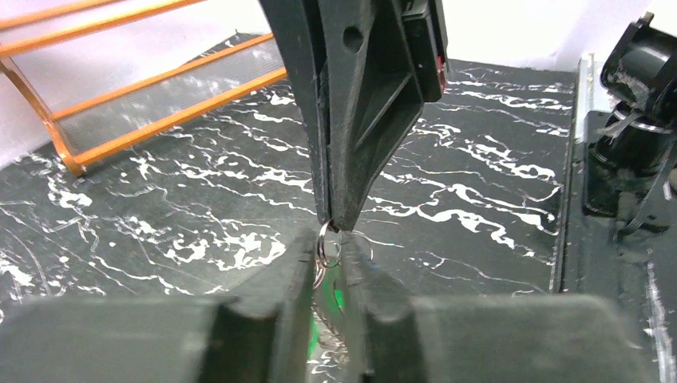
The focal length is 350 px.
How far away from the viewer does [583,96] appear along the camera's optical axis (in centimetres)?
49.1

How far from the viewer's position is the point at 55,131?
46.8cm

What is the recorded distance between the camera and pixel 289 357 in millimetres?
78

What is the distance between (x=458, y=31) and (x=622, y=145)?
1.219ft

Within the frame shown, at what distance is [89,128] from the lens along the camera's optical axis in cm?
53.9

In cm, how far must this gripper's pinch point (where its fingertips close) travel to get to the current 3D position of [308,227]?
21.7

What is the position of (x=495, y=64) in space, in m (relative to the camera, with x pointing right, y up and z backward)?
(0.283, 0.227, -0.595)

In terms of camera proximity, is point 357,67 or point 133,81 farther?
point 133,81

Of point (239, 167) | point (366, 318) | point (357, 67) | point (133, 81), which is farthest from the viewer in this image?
point (133, 81)

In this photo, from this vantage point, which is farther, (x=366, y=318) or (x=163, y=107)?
(x=163, y=107)

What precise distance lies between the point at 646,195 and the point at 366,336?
409mm

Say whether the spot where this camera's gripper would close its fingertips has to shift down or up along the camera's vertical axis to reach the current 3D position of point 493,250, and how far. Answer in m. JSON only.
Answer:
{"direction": "down", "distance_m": 0.035}

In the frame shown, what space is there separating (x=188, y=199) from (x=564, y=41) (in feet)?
2.106

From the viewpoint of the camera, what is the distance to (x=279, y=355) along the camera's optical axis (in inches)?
2.55

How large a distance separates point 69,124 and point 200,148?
0.829 ft

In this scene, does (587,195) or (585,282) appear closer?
(585,282)

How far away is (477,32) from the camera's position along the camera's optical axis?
0.616 meters

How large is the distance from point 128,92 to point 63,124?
0.116 m

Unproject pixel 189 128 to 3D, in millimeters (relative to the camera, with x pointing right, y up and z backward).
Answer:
(-219, 102, -527)

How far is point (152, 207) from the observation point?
408 millimetres

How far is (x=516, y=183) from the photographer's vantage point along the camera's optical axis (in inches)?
15.13

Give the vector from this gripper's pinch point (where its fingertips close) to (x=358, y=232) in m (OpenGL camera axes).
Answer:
(0.029, -0.021, -0.204)

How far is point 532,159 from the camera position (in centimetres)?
41.2

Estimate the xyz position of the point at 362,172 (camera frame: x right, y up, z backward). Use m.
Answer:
(0.013, 0.010, -0.156)

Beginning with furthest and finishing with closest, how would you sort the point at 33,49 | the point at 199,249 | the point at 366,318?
the point at 33,49 > the point at 199,249 > the point at 366,318

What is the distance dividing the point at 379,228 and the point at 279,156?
0.581ft

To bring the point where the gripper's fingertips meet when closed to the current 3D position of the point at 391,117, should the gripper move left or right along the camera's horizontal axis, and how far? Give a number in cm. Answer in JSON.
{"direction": "right", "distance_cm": 3.2}
